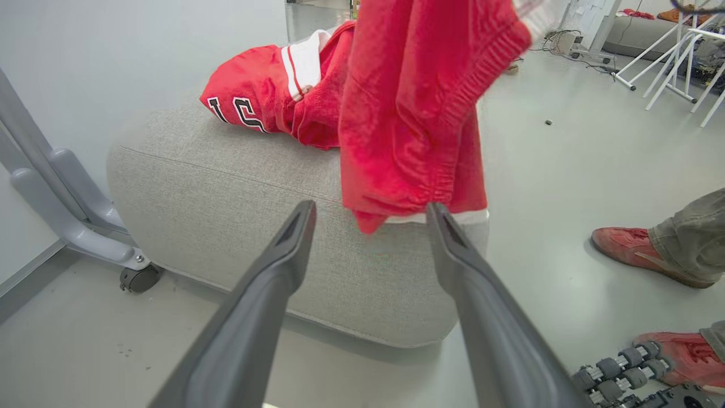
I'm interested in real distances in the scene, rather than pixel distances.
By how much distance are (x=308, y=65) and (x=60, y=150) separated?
55.2 cm

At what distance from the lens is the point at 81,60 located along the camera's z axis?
50.4 centimetres

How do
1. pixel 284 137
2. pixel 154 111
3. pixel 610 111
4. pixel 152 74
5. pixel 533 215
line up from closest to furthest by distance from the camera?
1. pixel 284 137
2. pixel 154 111
3. pixel 152 74
4. pixel 533 215
5. pixel 610 111

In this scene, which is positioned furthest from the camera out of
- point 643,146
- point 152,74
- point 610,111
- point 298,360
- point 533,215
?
point 610,111

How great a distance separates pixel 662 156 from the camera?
1188 millimetres

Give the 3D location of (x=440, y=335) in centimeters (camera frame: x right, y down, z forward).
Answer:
(10.7, 19.1, 37.8)

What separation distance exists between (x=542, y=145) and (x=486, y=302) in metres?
1.382

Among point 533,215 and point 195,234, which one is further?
point 533,215

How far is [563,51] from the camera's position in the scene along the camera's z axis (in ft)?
8.941

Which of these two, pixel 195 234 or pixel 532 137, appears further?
pixel 532 137

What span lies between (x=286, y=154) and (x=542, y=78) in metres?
2.364

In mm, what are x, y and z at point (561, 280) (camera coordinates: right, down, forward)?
(465, 197, 638)

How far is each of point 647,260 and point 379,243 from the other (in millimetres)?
758

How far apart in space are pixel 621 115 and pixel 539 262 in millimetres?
1500

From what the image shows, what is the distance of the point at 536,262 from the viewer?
67.7 centimetres

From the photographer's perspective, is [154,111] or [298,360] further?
[298,360]

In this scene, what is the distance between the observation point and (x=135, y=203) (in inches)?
14.86

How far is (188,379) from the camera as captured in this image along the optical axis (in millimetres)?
49

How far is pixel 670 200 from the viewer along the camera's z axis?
92.5cm

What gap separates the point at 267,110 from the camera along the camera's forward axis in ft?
1.018

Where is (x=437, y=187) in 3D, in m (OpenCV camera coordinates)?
(0.051, -0.006, 0.190)

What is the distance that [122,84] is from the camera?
0.590 metres

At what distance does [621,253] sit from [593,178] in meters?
0.447
